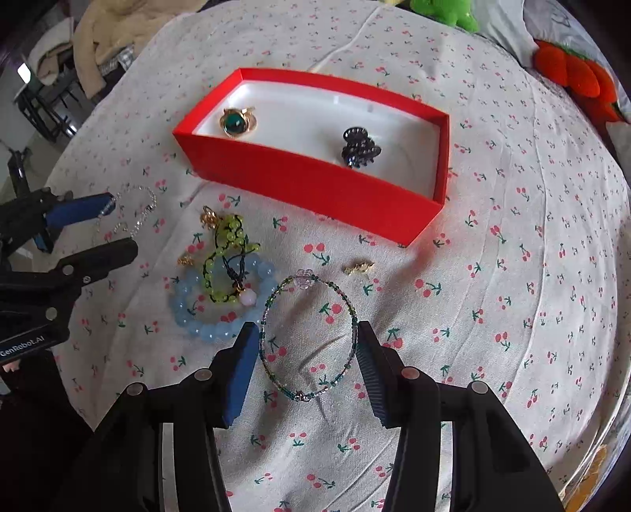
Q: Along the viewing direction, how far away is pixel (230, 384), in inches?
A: Its depth is about 2.9 in.
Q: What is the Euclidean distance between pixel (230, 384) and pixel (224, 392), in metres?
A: The distance is about 0.004 m.
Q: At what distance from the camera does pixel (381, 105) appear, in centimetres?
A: Close to 15.0 cm.
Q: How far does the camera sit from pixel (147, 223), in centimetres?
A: About 17.5 cm.
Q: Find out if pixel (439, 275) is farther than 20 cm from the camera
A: no
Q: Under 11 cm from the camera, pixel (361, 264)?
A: no
